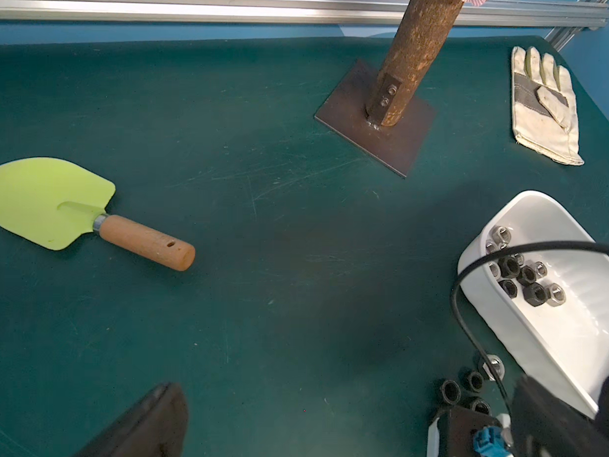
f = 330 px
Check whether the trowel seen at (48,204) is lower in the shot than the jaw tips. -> no
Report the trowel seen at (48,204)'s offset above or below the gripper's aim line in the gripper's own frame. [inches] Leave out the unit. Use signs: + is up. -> -1.9
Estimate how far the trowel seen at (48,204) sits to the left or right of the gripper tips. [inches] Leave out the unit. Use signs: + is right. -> -10.2
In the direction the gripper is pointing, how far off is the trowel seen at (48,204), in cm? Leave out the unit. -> 19.1
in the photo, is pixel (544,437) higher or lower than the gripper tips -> lower
